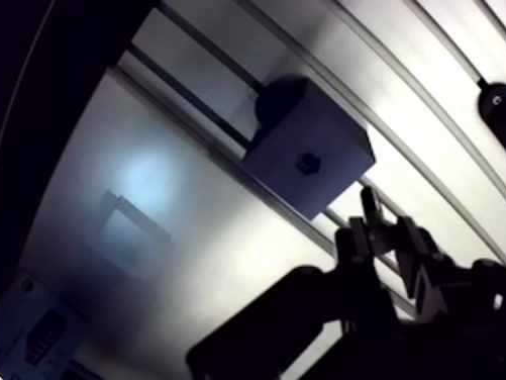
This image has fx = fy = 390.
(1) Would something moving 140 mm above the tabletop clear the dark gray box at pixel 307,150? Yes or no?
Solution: yes
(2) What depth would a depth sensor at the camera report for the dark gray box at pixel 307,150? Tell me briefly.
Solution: It's 290 mm away.
